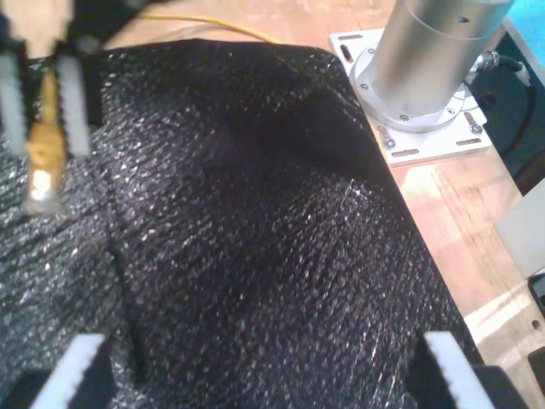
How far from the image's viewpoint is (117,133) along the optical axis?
15.70 inches

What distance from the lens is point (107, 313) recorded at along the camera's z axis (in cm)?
33.5

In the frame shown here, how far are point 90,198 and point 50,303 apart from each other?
7.8cm

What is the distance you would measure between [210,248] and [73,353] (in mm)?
250

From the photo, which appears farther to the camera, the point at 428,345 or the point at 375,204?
the point at 375,204

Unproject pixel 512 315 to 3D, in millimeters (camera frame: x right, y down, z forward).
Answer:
(208, 94, 458)

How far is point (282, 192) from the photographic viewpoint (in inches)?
15.64

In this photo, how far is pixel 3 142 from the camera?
1.253 feet

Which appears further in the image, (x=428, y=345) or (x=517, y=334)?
(x=517, y=334)

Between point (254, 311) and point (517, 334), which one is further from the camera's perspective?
point (517, 334)

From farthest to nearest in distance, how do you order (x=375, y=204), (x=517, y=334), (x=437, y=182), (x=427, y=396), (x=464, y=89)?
(x=464, y=89) > (x=437, y=182) > (x=517, y=334) > (x=375, y=204) > (x=427, y=396)

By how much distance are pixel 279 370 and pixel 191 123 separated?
20.2 centimetres

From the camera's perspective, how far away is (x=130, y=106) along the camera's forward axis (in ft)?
1.357

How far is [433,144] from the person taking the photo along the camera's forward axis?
0.535 meters

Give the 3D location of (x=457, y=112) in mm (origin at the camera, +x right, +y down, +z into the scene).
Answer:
(194, -100, 550)

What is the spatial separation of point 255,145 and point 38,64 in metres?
0.184

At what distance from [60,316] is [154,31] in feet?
1.139

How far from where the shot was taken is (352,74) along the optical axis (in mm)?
560

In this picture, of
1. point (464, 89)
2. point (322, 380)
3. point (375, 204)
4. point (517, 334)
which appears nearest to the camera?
point (322, 380)

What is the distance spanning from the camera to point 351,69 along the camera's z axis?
566mm

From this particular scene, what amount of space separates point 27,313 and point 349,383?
0.683ft

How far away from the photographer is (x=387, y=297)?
36.9 centimetres

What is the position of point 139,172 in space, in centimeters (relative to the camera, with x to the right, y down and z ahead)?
(-10.0, -2.7, 38.6)
